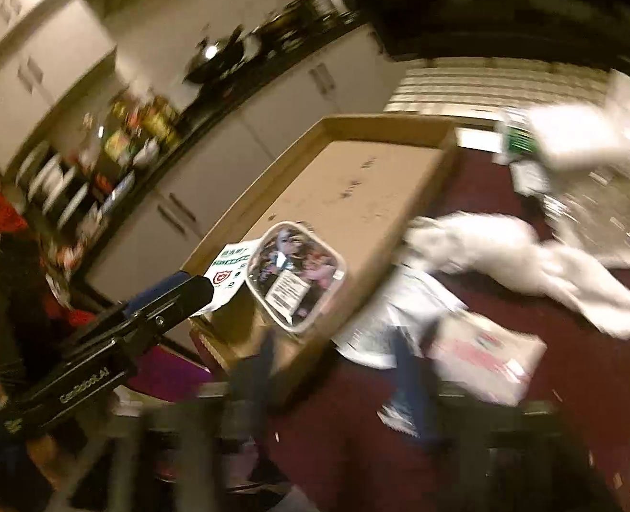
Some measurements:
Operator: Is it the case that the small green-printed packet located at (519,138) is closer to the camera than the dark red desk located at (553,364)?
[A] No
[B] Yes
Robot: A
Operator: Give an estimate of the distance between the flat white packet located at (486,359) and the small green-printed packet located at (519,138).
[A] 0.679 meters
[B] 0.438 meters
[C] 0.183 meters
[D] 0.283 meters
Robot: C
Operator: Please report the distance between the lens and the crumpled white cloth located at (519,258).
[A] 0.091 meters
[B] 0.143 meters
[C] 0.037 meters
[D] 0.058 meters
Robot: B
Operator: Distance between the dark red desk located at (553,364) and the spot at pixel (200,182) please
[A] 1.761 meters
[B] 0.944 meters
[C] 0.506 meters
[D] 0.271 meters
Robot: B
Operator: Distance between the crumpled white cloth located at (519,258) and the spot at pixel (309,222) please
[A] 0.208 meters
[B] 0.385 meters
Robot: A
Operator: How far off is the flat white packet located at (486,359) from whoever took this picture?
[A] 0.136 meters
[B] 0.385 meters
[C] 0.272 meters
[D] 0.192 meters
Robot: A
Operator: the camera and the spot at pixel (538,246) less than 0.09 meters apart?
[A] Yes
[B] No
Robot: B
